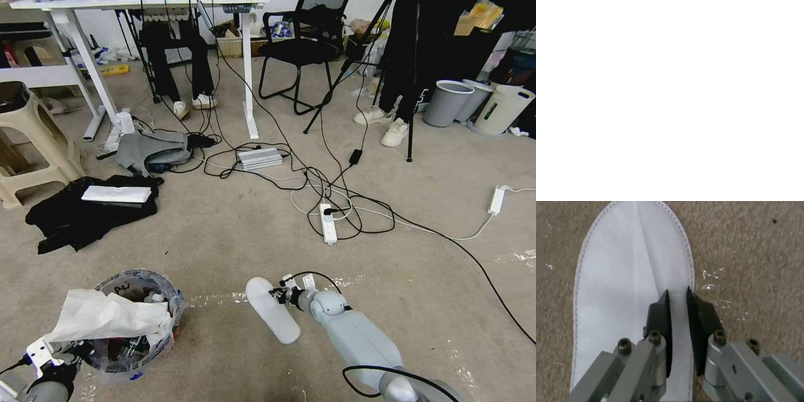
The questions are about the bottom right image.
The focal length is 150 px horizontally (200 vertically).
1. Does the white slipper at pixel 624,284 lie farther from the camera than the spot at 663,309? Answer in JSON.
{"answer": true}
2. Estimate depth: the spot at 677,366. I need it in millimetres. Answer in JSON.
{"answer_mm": 138}
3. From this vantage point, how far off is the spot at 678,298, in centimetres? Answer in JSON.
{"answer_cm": 14.4}
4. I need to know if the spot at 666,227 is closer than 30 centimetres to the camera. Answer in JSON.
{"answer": true}
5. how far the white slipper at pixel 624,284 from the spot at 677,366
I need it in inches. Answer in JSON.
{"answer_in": 3.1}
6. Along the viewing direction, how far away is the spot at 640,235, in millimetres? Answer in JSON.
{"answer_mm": 153}
